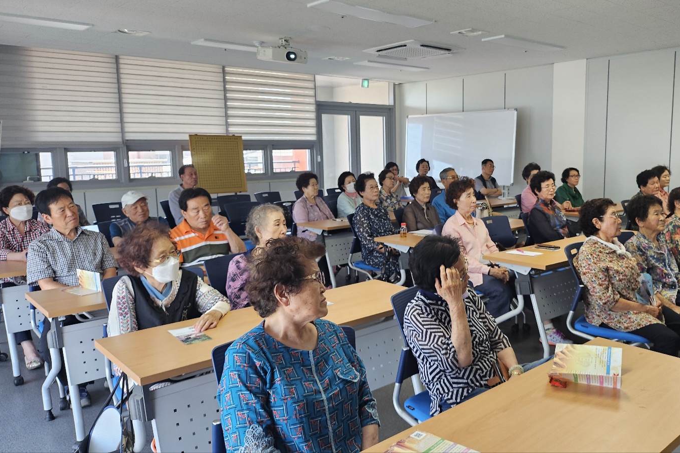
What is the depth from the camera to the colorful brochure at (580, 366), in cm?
196.2
